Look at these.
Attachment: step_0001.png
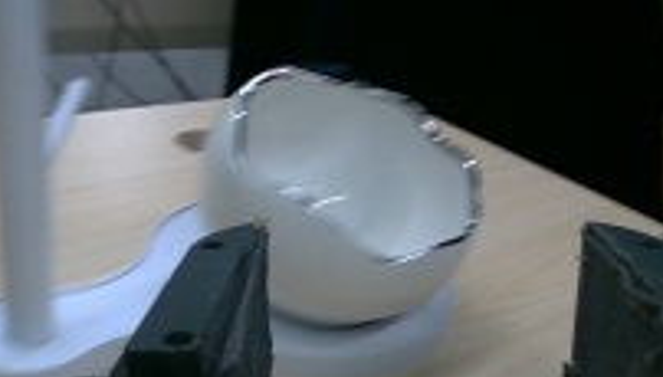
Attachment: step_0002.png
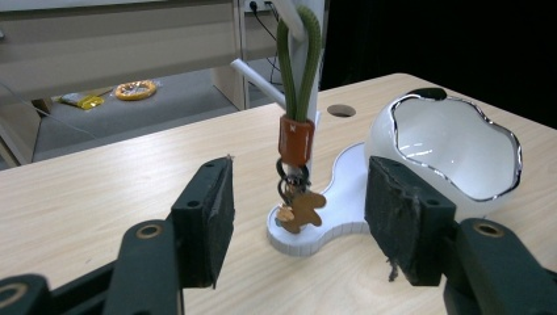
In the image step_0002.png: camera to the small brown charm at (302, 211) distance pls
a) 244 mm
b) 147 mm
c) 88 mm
a
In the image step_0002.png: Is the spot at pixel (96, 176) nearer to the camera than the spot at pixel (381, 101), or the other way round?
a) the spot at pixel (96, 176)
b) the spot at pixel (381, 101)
a
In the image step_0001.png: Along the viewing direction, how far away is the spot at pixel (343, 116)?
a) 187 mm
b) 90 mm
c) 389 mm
c
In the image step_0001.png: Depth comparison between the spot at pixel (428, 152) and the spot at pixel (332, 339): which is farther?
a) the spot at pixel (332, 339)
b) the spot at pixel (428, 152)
b
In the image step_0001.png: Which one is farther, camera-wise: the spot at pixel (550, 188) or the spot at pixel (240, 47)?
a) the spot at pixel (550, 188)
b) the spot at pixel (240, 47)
b
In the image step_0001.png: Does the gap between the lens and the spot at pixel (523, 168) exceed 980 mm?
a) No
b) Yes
a
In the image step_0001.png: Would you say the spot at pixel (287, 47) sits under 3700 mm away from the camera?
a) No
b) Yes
b
